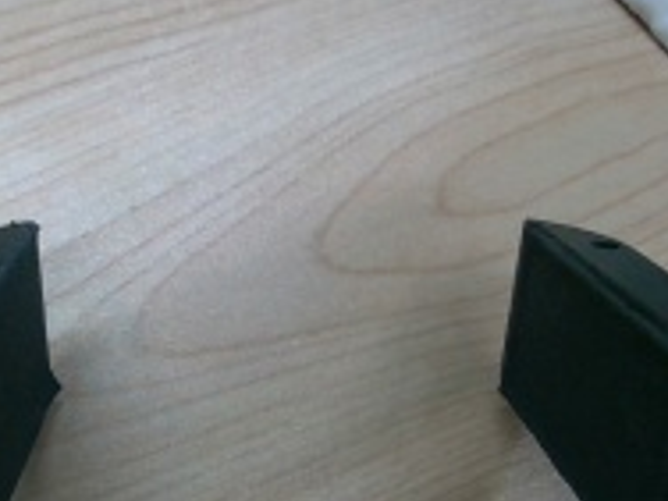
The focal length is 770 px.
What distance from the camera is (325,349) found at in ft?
0.363

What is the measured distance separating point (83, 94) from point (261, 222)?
37mm

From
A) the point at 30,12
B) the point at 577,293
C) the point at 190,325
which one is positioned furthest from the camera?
the point at 30,12

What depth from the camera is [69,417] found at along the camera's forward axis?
0.099 metres

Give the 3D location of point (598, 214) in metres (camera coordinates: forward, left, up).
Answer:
(0.130, -0.041, 0.005)

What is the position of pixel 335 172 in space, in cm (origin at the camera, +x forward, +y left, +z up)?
(12.5, 0.0, 1.2)

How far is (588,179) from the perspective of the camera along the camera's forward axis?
13.3 cm

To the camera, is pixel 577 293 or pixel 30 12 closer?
pixel 577 293

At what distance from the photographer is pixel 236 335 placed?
0.109m

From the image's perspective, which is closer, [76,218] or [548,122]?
[76,218]

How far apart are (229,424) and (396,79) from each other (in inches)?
2.62

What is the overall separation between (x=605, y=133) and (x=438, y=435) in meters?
0.062

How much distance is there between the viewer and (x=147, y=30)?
133 millimetres

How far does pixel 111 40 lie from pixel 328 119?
0.129 feet

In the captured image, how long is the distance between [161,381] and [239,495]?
0.019m

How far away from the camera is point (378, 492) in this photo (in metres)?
0.103

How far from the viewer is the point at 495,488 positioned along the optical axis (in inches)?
4.16

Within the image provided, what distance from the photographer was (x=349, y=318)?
114 mm

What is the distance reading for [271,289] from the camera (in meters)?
0.114

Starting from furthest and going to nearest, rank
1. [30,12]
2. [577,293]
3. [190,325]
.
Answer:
1. [30,12]
2. [190,325]
3. [577,293]

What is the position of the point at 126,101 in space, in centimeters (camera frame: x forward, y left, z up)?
(12.5, 3.4, 2.4)

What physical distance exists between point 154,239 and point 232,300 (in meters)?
0.015
